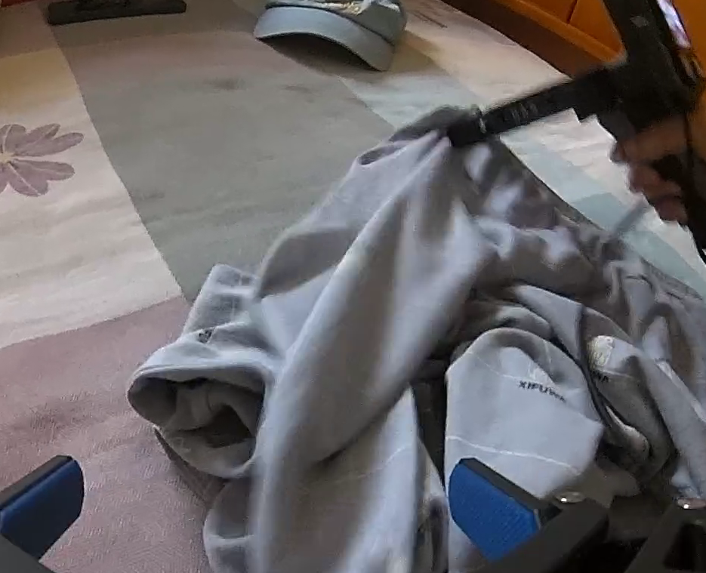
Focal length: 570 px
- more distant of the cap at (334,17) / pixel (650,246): the cap at (334,17)
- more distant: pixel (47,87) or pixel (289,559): pixel (47,87)
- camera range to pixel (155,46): 0.490 metres
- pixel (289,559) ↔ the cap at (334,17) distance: 0.554 metres
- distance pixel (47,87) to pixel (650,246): 0.526 metres
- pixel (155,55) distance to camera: 0.473 metres
